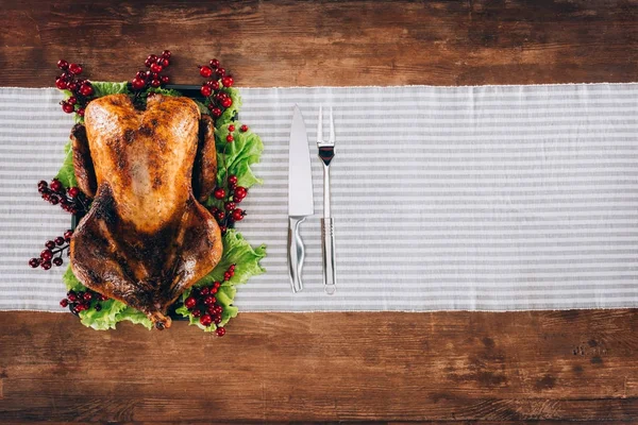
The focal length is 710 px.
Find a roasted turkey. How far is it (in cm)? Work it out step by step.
Location: (145, 201)
Opposite edges: (149, 97), (157, 328)
Size in the image = sqrt((157 - 149)**2 + (328 - 97)**2) = 231 px
Physical size ~ 35.4 cm
Distance = focal length * physical size / size in the image = 710 * 35.4 / 231 = 108.8 cm
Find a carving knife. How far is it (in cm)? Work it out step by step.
Location: (299, 197)
Opposite edges: (295, 290), (297, 105)
Size in the image = sqrt((297 - 295)**2 + (290 - 105)**2) = 185 px
Physical size ~ 32.4 cm
Distance = focal length * physical size / size in the image = 710 * 32.4 / 185 = 124.3 cm
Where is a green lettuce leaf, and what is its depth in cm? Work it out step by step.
Location: (229, 287)
Opposite edges: (199, 327), (249, 243)
Size in the image = sqrt((249 - 199)**2 + (327 - 243)**2) = 98 px
Physical size ~ 16.5 cm
Distance = focal length * physical size / size in the image = 710 * 16.5 / 98 = 119.5 cm
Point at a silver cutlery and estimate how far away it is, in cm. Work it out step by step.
Location: (328, 217)
Opposite edges: (319, 106), (330, 293)
Size in the image = sqrt((330 - 319)**2 + (293 - 106)**2) = 187 px
Physical size ~ 32.9 cm
Distance = focal length * physical size / size in the image = 710 * 32.9 / 187 = 124.9 cm
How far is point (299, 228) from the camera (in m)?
1.268
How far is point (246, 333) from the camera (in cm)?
128.2
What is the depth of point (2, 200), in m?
1.265
